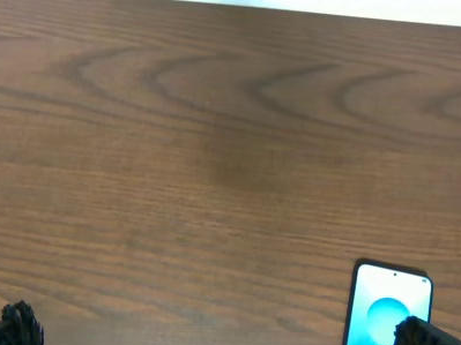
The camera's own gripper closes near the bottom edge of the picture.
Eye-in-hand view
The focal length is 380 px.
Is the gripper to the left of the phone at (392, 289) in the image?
yes
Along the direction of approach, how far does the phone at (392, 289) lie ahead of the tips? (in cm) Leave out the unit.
21.4
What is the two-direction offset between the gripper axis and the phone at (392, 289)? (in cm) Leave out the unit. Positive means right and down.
16.5, 15.3
